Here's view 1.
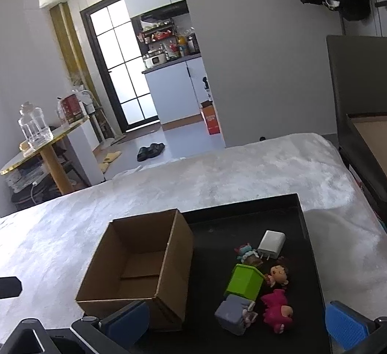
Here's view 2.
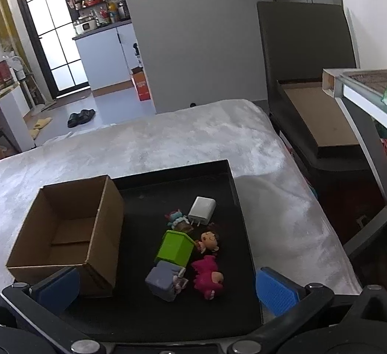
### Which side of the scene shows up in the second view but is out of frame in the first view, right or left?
right

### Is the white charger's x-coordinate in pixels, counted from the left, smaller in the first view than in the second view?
no

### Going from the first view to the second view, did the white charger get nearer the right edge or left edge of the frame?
left edge

